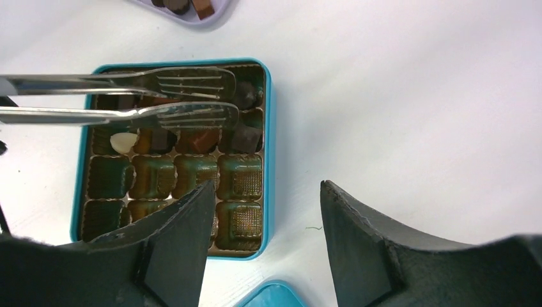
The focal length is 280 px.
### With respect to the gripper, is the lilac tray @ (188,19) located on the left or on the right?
It's left for the lilac tray @ (188,19).

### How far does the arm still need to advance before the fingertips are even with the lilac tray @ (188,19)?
Close to 25.5 cm.

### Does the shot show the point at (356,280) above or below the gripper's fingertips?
In the shot, the point at (356,280) is below the gripper's fingertips.

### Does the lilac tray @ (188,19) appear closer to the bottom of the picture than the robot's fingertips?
No.

